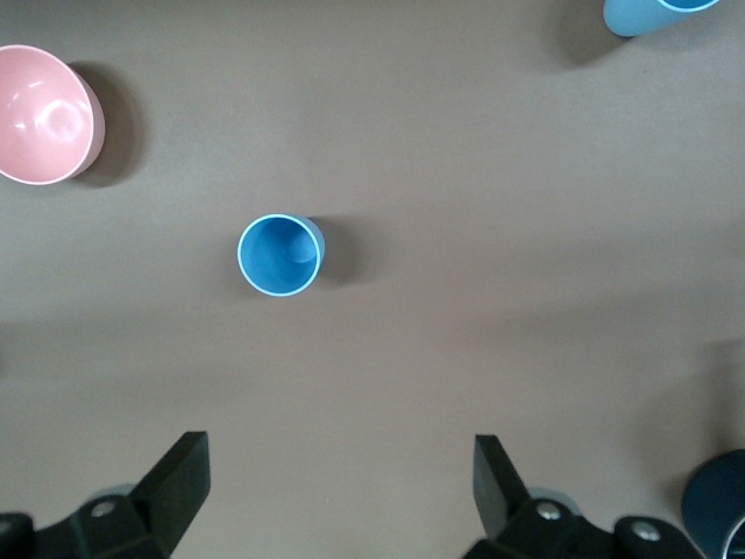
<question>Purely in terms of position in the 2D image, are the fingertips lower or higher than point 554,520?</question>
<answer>higher</answer>
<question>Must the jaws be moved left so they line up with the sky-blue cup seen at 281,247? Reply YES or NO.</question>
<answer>YES</answer>
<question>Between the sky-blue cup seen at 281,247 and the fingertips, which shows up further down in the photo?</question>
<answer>the fingertips</answer>
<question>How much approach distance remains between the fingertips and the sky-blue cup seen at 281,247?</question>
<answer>approx. 369 millimeters</answer>
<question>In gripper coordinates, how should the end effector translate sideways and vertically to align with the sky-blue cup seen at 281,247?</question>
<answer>left: 95 millimeters, then up: 57 millimeters</answer>
